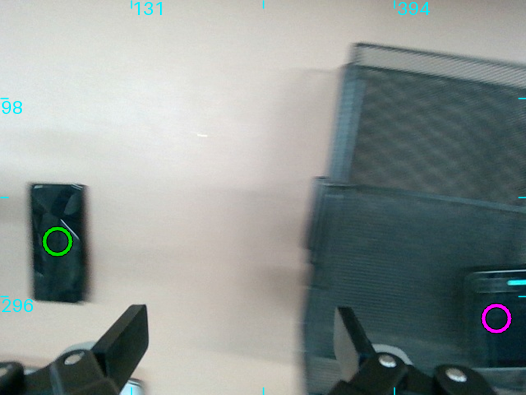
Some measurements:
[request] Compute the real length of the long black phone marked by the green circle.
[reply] 158 mm
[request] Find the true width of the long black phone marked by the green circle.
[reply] 72 mm
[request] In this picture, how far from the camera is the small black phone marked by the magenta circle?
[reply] 251 mm
